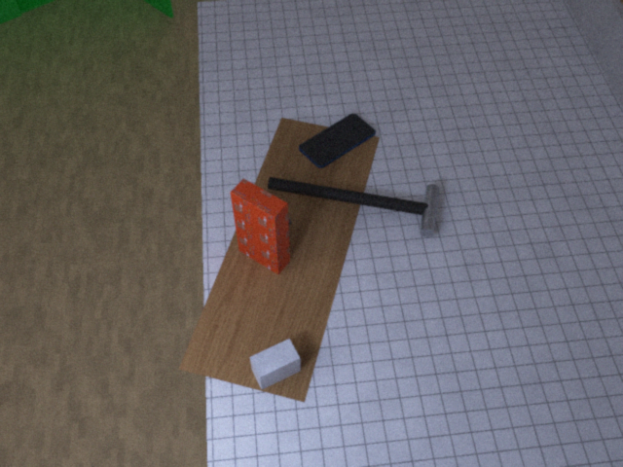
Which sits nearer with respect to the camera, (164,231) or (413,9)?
(413,9)

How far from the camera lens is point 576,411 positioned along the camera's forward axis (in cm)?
105.0

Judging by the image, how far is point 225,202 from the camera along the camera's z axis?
1.282 metres

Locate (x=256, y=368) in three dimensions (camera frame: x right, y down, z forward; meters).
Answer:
(-0.087, 0.213, 1.030)

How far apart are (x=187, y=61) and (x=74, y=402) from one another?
4.286 feet

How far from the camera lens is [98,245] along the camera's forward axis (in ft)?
6.388

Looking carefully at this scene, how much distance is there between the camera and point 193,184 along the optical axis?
6.830ft

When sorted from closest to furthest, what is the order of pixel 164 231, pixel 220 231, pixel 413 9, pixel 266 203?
pixel 266 203, pixel 220 231, pixel 413 9, pixel 164 231

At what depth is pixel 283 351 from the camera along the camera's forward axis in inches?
41.18

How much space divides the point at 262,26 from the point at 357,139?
1.428 feet

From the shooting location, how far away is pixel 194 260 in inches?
75.60

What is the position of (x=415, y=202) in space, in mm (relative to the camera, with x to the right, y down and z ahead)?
(199, -59, 1253)

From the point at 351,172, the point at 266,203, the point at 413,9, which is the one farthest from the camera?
the point at 413,9

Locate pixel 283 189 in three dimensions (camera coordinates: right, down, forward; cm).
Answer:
(-5.5, -8.7, 128.1)

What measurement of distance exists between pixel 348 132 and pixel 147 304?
32.26 inches

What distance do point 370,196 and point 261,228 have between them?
0.874 feet

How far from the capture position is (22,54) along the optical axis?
2.424 meters

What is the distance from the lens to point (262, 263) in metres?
1.194

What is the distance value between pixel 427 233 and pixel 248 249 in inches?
13.30

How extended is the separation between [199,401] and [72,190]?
833 mm

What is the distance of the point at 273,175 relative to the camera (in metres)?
1.321

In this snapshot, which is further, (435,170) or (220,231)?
(435,170)
